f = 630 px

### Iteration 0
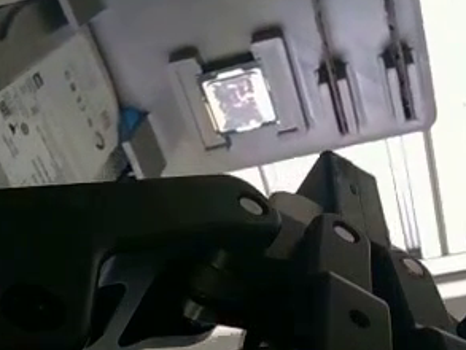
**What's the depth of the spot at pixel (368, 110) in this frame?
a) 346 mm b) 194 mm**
a

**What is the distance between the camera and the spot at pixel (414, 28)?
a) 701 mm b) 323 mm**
b


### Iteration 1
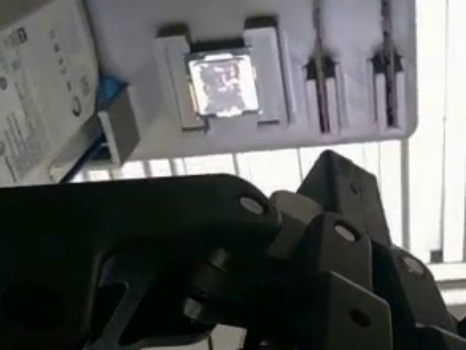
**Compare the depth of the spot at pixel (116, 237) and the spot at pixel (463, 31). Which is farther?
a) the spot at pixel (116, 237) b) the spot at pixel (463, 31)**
b

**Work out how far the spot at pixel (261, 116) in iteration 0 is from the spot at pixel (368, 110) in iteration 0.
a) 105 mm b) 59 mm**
b

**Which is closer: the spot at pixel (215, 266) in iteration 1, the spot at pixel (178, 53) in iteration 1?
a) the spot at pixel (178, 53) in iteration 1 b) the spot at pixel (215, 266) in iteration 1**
b

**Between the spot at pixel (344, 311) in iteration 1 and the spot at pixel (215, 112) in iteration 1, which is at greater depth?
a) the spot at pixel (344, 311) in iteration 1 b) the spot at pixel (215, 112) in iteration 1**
b

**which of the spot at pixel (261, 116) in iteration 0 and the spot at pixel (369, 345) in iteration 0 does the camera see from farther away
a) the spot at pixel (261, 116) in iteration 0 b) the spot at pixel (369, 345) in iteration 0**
a

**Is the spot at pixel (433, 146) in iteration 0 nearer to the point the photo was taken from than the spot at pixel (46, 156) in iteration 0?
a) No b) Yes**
a

